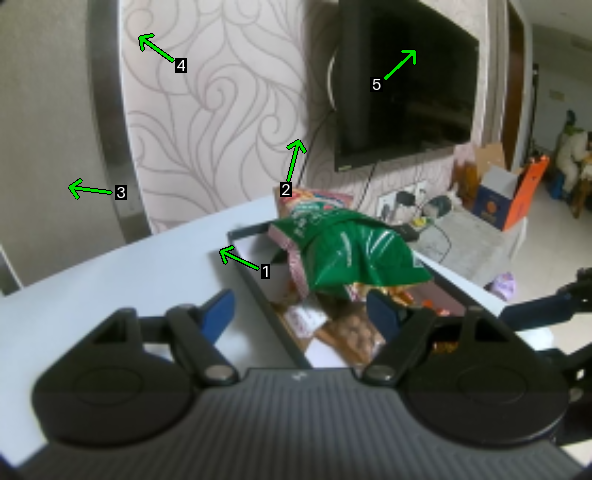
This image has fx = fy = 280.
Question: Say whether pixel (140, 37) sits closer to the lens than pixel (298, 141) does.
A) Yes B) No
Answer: A

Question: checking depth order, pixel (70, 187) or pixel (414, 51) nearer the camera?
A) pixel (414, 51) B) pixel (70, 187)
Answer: B

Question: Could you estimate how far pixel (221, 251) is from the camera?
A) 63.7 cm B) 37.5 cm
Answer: B

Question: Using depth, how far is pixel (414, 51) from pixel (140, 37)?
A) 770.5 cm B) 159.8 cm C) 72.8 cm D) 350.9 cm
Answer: C

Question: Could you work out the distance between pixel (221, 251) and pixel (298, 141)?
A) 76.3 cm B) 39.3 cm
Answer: B

